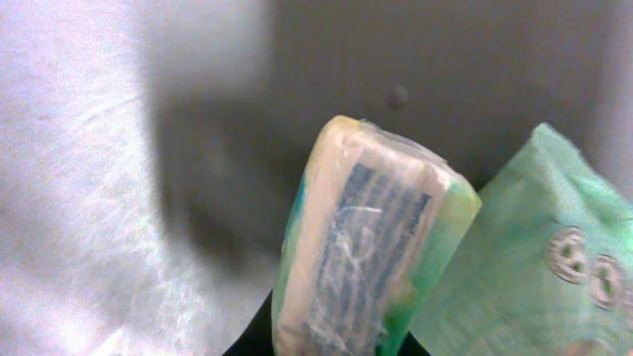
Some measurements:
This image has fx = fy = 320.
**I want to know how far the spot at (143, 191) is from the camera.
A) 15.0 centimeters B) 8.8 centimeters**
B

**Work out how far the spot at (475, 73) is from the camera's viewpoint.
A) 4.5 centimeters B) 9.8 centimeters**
B

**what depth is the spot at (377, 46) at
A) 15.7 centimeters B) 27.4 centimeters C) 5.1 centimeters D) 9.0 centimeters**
D

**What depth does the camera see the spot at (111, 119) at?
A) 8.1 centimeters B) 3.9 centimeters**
A

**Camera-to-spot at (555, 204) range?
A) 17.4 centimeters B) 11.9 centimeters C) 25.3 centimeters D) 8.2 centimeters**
D

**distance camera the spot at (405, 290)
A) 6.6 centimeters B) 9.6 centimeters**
A

